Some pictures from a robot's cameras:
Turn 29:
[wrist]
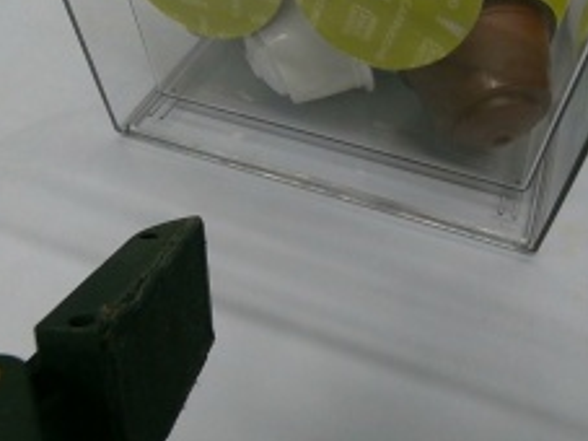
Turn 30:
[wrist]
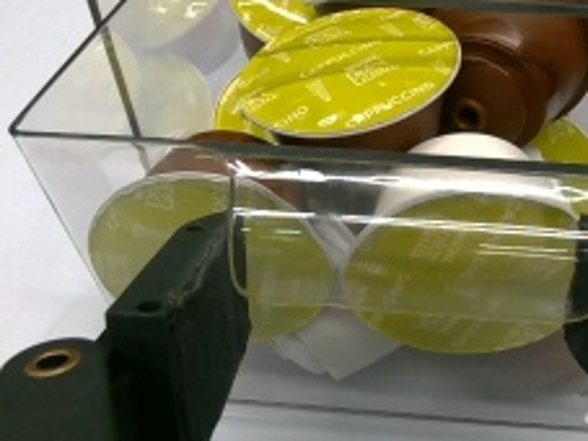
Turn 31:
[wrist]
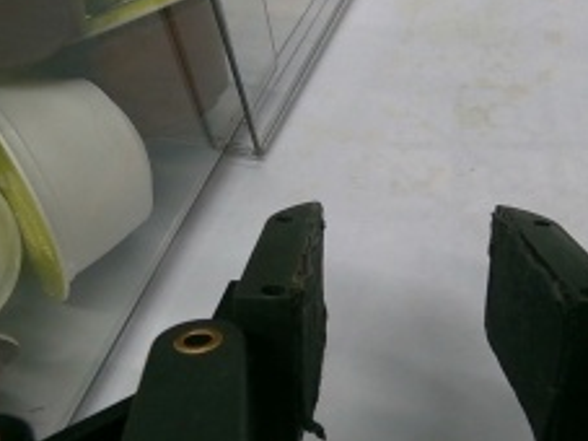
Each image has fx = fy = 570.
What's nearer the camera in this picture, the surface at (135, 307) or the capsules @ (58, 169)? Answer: The capsules @ (58, 169)
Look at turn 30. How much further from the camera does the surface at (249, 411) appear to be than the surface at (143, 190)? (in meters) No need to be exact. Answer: 0.08 m
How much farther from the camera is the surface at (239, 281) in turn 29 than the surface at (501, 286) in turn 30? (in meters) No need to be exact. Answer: 0.09 m
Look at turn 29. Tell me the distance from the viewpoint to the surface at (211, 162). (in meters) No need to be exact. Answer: 0.21 m
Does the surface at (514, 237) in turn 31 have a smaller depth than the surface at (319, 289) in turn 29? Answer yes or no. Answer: Yes
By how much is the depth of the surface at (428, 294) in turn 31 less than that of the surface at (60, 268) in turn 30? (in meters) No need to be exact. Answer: 0.09 m
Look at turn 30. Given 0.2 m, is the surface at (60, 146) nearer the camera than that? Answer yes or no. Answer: Yes
